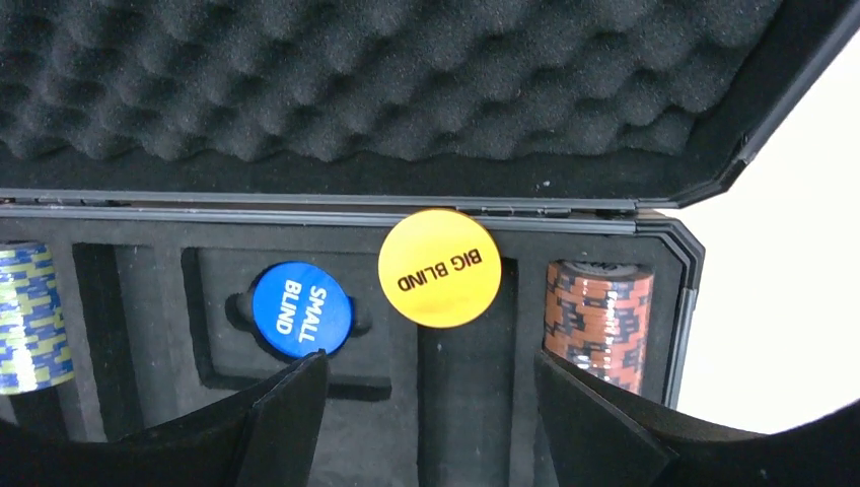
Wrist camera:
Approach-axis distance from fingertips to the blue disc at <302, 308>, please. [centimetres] 5 centimetres in the pointing direction.
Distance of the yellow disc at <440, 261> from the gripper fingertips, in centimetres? 4 centimetres, roughly.
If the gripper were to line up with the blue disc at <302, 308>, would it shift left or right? Left.
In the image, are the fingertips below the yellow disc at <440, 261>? Yes.
